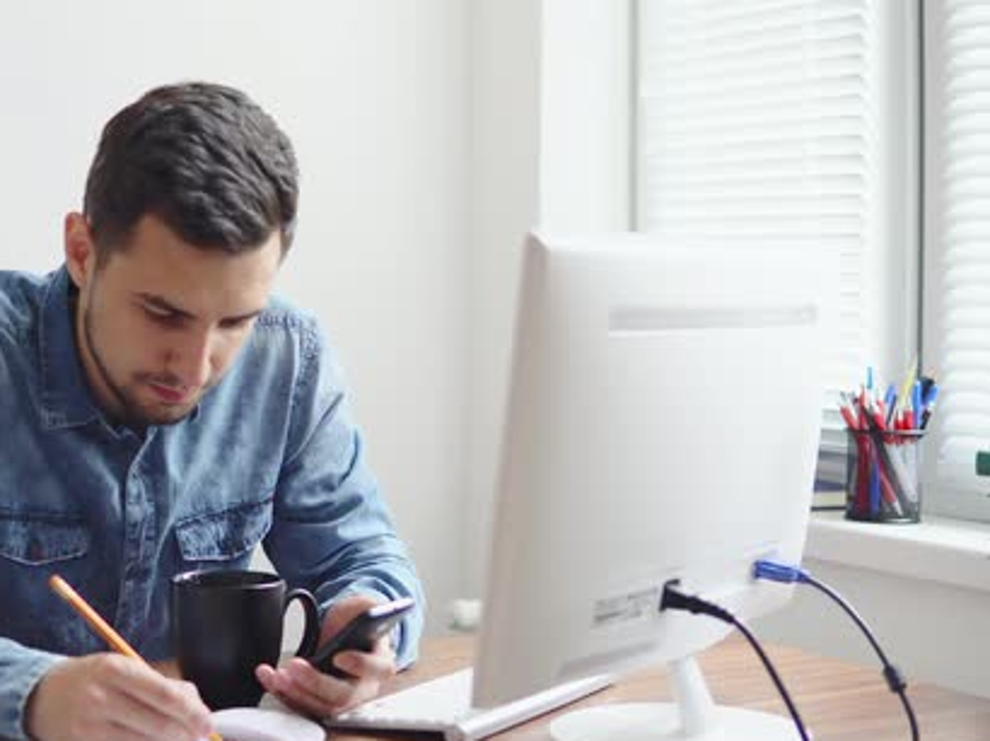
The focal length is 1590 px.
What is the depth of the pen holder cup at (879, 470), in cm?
213.3
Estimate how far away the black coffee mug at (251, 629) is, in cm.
136.2
